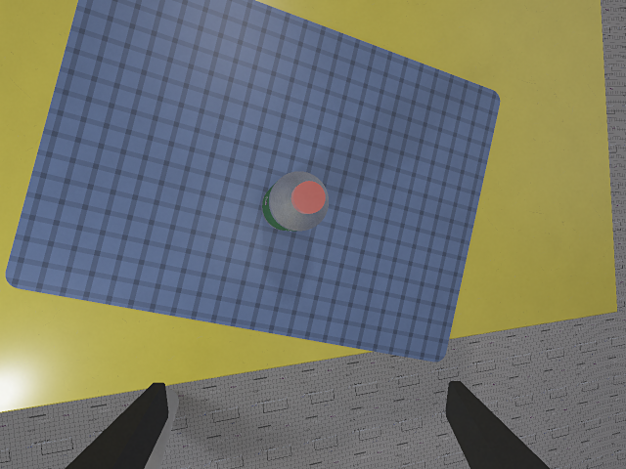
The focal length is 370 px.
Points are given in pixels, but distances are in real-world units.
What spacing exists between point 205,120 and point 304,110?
0.422 feet

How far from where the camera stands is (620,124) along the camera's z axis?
1.518 m

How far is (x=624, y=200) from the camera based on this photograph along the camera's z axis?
152.7cm

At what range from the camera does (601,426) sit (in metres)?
1.513

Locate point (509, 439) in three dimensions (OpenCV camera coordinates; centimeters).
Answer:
(4.7, 4.9, 8.7)

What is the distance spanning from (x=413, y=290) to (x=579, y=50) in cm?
47.8

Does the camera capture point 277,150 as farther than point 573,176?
No

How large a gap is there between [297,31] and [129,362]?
47.3 centimetres

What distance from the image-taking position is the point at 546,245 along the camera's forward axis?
0.582 metres

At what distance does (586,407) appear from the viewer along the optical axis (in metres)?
1.495

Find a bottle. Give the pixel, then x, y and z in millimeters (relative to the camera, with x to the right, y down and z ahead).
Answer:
(301, 200), at (-10, -31, 336)

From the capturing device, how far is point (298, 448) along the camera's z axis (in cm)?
123.0

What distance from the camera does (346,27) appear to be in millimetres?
505

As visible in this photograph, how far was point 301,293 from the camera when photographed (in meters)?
0.492

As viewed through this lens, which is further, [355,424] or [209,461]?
[355,424]

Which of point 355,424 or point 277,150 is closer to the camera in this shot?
point 277,150

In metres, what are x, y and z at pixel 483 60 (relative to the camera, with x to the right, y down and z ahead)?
(0.257, -0.263, 0.553)

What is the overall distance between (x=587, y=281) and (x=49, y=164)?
0.789 meters
